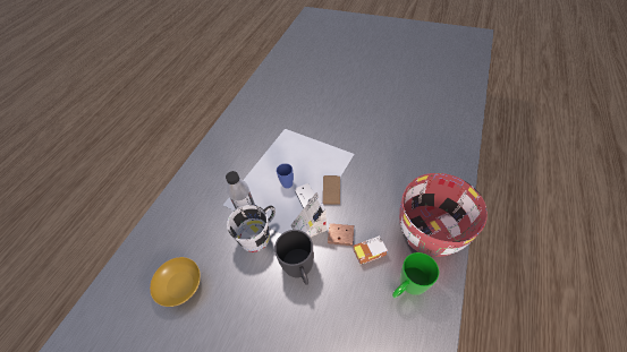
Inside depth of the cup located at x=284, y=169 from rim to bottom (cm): 6.5 cm
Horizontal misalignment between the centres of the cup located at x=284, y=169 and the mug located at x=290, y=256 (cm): 23.8 cm
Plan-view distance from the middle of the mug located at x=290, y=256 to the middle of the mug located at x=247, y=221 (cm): 13.2 cm
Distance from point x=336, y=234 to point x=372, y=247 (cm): 9.6 cm
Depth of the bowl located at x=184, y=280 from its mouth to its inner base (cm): 2.9 cm
